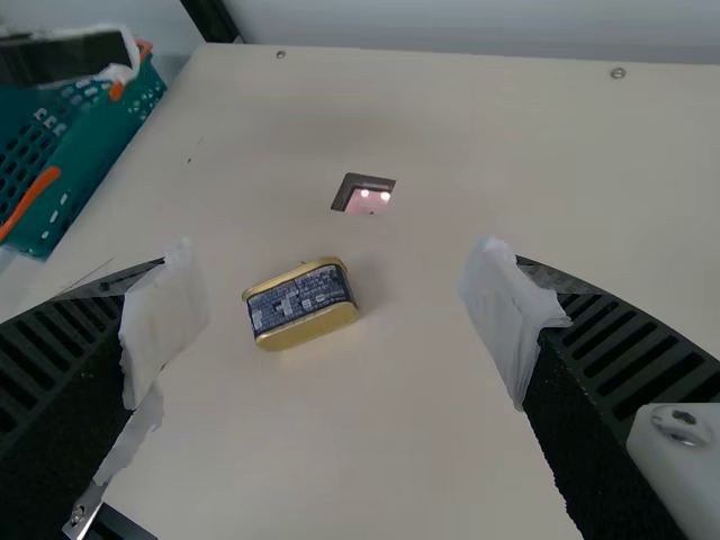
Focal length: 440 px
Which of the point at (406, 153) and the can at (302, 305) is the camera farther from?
The point at (406, 153).
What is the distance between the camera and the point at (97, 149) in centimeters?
Approx. 61.2 centimetres.
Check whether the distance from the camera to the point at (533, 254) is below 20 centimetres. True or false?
False.
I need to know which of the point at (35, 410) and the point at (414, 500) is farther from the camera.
The point at (414, 500).
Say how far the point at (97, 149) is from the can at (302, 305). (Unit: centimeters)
Approx. 43.6 centimetres.
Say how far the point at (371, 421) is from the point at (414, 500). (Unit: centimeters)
Approx. 7.0 centimetres.
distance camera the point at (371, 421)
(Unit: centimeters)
Approx. 38.2 centimetres.
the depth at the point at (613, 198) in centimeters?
Approx. 40.8 centimetres.
